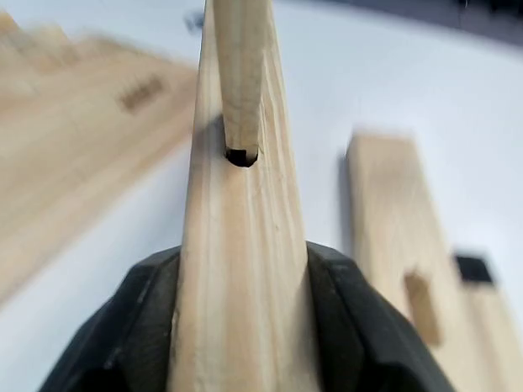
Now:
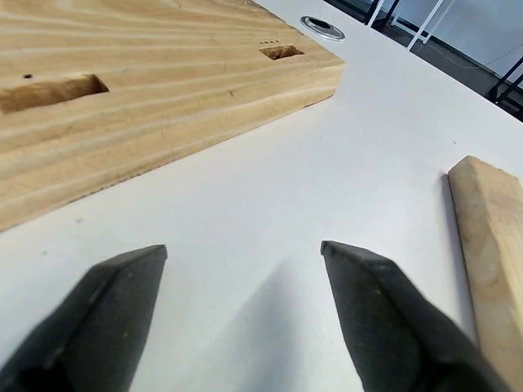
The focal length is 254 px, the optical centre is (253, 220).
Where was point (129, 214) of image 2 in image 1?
[24, 309]
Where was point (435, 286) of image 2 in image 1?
hidden
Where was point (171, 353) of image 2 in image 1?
out of view
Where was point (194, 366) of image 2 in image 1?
out of view
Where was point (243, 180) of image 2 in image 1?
[136, 232]
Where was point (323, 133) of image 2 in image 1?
hidden
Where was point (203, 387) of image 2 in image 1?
out of view
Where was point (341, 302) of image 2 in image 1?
on the gripper
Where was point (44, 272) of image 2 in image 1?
out of view
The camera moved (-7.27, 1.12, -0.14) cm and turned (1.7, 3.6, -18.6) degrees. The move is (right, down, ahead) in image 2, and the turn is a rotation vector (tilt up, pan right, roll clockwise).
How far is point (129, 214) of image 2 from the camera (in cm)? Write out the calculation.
Match in image 1: (24, 309)
Lens distortion: small
Corrected for the turn = (24, 309) rotated by (-1.7, -3.6, 18.6) degrees = (-28, 237)
Disparity in x = -28 - 129 = -157 px
Pixels from centre = -28 - 253 = -281 px
Depth = (focal length * move right - pixels from centre * move ahead) / disparity = (254 * (-7.27) - (-281) * (-0.14)) / (-157) = (-1846.58 - 39.34) / (-157) = -1885.92 / (-157) = 12.0 cm
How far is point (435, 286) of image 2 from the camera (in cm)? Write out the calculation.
Match in image 1: hidden, so can't triangulate
Estimated depth: about 14.1 cm
